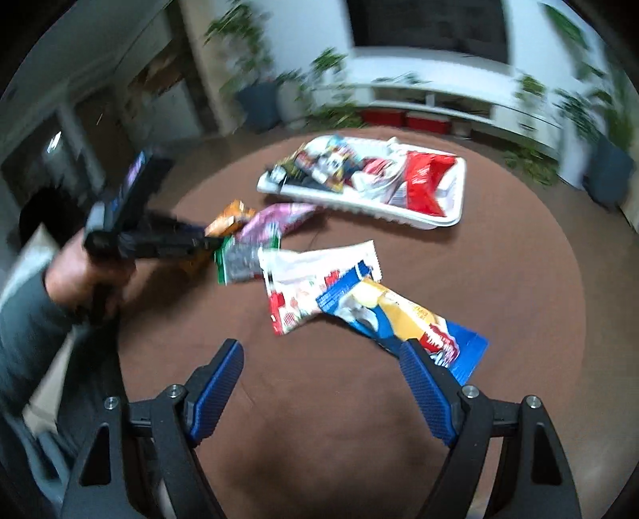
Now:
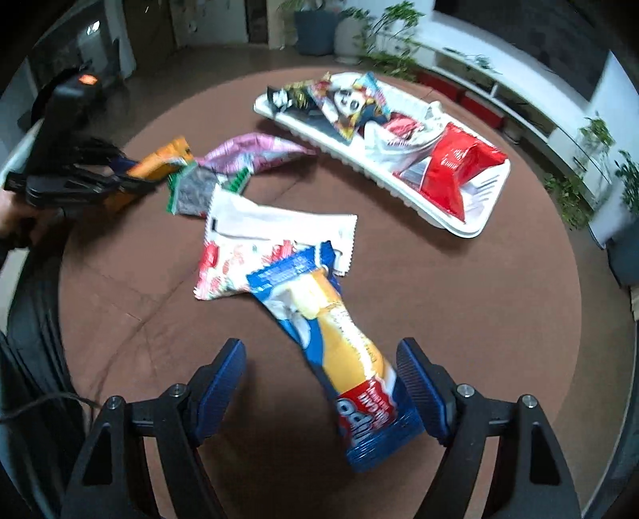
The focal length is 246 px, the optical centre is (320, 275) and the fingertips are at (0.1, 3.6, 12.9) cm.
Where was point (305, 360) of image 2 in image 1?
[378, 344]
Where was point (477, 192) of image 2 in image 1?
[447, 193]
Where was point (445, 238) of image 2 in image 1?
[437, 234]
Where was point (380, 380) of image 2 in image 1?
[436, 325]
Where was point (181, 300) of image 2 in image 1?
[263, 340]
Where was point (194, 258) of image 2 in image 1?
[262, 308]
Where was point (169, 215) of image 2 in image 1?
[222, 286]
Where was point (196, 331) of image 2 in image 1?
[283, 361]
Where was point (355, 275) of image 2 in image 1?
[388, 279]
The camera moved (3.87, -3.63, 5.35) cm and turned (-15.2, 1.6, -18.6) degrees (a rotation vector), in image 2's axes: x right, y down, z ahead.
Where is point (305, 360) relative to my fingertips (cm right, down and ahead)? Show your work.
In image 1: (378, 344)
Lens distortion: small
With the camera's turn undone = (378, 344) rotated by (15.2, -1.6, 18.6) degrees = (355, 291)
Shift in y = 291 - 360 = -69 px
Pixels from centre = 291 - 275 = 16 px
Depth = (focal length × move down - pixels from centre × move ahead) / shift = (246 × (-3.63) - 16 × 5.35) / (-69) = (-892.98 - 85.6) / (-69) = -978.58 / (-69) = 14.2 cm
Right of the camera ≈ -0.9 cm
Down from the camera ≈ 5.1 cm
Offset = (right, down, depth) - fingertips = (-0.9, 5.1, 14.2) - (0.1, 3.6, 12.9) = (-1.0, 1.5, 1.3) cm
If I closed now, would that point be between the fingertips? maybe
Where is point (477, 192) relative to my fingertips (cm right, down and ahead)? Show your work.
In image 1: (447, 193)
Lens distortion: too large to triangulate
Depth by eye ≈ 19.7 cm
Right of the camera ≈ 15.6 cm
Down from the camera ≈ -8.3 cm
Offset = (right, down, depth) - fingertips = (15.6, -8.3, 19.7) - (0.1, 3.6, 12.9) = (15.5, -11.9, 6.8) cm
If I closed now, would that point be between the fingertips? no
